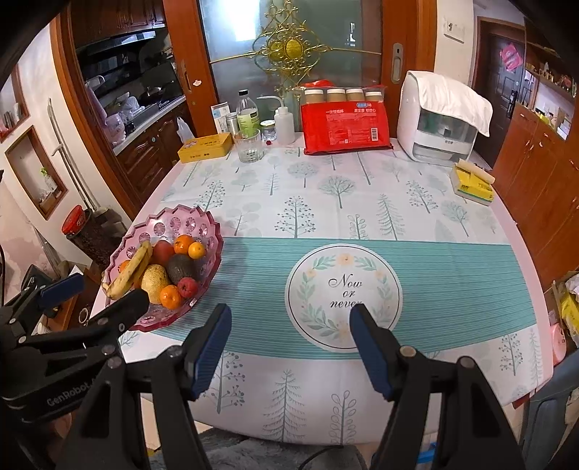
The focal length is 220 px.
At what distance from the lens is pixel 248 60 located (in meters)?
0.565

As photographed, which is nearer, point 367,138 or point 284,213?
point 284,213

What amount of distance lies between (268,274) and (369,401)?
0.277 meters

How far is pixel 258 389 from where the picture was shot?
0.279m

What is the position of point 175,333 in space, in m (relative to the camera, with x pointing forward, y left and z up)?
(0.336, 0.205, -0.151)

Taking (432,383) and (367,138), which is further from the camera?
(367,138)

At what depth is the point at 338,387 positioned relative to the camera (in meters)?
0.272

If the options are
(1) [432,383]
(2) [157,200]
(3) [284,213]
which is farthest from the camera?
(2) [157,200]

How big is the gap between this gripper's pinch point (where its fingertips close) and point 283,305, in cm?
23.8

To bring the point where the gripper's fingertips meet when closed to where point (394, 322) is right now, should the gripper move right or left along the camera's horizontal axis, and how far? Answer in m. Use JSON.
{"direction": "right", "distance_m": 0.171}

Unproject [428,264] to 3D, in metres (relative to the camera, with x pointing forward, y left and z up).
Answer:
(0.380, -0.276, -0.030)

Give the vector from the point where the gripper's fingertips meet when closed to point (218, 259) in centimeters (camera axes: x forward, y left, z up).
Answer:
(21.0, 11.6, 1.9)

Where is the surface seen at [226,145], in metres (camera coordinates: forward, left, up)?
(0.681, 0.219, 0.357)

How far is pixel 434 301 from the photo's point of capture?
332mm

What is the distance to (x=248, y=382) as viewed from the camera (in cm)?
28.6

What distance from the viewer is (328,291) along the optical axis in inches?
14.51

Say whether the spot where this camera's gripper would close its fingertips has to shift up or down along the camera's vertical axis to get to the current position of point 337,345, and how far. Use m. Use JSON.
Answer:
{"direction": "down", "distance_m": 0.112}

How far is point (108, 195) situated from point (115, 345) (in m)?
1.545

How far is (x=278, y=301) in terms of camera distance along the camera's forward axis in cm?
36.6

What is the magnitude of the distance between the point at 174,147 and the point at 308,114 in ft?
5.197

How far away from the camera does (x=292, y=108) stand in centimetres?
69.7

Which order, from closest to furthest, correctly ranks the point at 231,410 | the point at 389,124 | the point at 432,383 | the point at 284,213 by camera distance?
1. the point at 432,383
2. the point at 231,410
3. the point at 284,213
4. the point at 389,124

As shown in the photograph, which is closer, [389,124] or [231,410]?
[231,410]

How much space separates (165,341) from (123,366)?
32.7cm

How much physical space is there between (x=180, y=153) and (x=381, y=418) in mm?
898

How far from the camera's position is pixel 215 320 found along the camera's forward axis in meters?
0.104

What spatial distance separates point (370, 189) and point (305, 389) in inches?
18.35
